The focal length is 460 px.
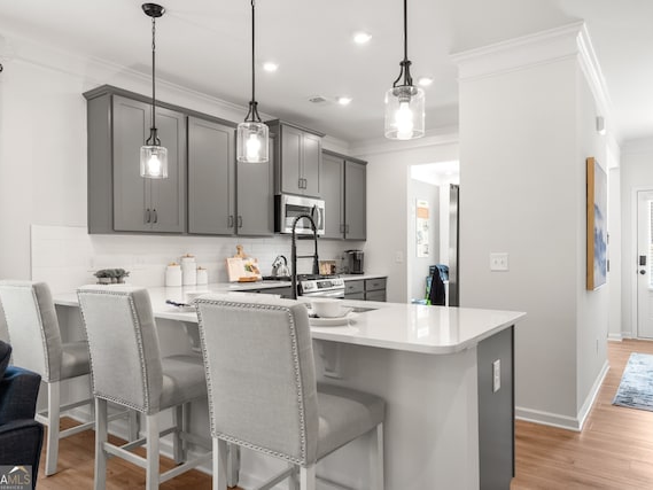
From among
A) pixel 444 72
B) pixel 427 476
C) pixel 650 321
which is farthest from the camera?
pixel 650 321

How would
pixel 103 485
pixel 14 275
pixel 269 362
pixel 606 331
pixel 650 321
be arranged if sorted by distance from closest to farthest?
pixel 269 362 → pixel 103 485 → pixel 14 275 → pixel 606 331 → pixel 650 321

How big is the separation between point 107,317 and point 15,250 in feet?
5.32

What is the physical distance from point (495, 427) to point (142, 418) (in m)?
1.97

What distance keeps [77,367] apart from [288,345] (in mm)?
1751

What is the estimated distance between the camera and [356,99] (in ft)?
14.8

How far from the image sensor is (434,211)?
7443 mm

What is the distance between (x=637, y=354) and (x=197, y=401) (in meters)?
5.12

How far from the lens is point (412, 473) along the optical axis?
1817 millimetres

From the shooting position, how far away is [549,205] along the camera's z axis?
320 centimetres

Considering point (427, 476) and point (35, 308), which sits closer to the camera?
point (427, 476)

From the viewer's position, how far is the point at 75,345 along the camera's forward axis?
271 cm

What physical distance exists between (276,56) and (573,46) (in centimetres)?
206

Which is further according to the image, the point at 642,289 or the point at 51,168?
the point at 642,289

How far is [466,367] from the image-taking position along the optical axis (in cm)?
168

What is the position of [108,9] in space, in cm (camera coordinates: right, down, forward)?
(-132, -143, 281)

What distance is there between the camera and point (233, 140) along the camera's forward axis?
4331 millimetres

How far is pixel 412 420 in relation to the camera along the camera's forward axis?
1.81 meters

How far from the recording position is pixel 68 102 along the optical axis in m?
3.42

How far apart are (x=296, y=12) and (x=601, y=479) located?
123 inches

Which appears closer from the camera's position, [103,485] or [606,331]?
[103,485]

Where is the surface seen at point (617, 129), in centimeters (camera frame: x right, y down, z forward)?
(343, -136, 547)

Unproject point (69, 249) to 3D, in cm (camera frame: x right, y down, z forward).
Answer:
(-188, 3, 339)
